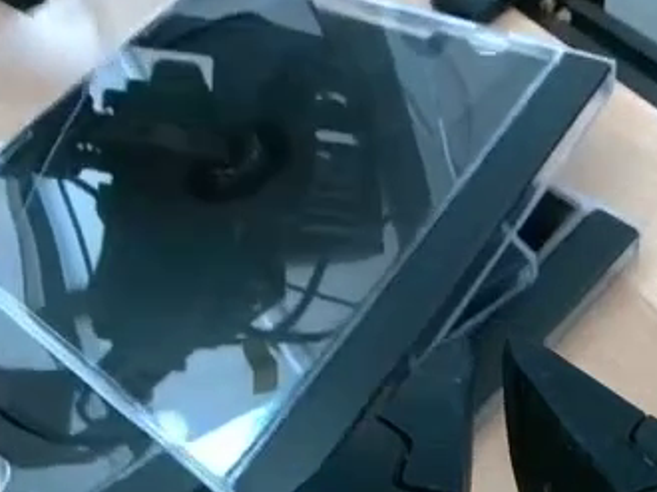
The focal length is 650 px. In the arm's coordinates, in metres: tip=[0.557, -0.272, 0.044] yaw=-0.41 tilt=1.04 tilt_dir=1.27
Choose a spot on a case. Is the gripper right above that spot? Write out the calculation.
Case: at (223, 242)
Where the gripper would land: (504, 441)
Error right in the picture ≈ -0.060 m
Error up in the picture ≈ 0.043 m
Picture right, in the arm's axes = (cos(yaw), sin(yaw)) = (cos(-0.41), sin(-0.41)) = (0.917, -0.399)
Picture up, in the arm's axes = (-sin(yaw), cos(yaw)) = (0.399, 0.917)
Move = error right × picture right + error up × picture up = -0.060 × (0.917, -0.399) + 0.043 × (0.399, 0.917) = (-0.038, 0.063) m
New position = tip + move = (0.557, -0.272) + (-0.038, 0.063) = (0.519, -0.209) m
Length of the move = √((-0.038)² + 0.063²) = 0.074 m
Lined up (within 0.02 m)? 0.074 ≥ 0.02, so no
